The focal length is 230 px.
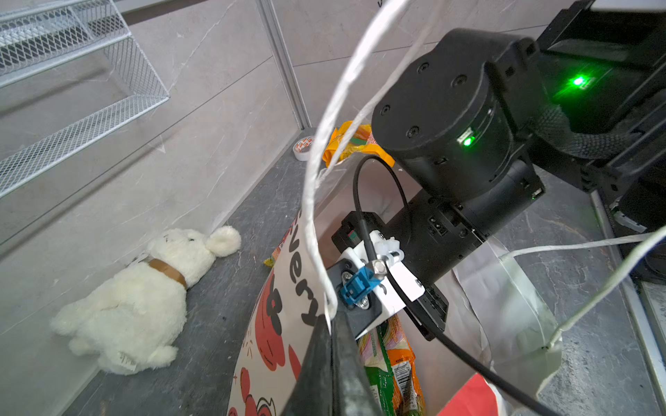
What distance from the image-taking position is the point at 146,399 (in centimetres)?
34.7

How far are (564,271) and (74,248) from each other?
0.75 metres

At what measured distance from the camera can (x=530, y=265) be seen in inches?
13.45

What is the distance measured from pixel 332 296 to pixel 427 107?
9.0 cm

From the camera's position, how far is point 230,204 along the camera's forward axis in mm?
633

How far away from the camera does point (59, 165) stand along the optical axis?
1.184ft

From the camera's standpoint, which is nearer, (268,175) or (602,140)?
(602,140)

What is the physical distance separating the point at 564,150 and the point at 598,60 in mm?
44

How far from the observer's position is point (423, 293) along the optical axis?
0.17 metres

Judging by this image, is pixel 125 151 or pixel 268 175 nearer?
pixel 125 151

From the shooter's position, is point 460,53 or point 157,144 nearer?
point 460,53

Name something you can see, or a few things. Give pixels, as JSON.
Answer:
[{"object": "bag", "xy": [274, 325]}, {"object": "cord", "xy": [309, 201]}]

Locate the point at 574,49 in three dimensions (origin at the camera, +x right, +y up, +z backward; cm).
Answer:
(13.5, 7.7, -12.9)

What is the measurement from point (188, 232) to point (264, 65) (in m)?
0.50

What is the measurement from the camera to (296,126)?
859mm

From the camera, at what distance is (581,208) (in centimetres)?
37.8

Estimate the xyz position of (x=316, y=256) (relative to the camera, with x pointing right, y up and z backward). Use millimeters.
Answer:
(-7, -24, -100)

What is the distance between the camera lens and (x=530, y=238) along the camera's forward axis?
36.8cm
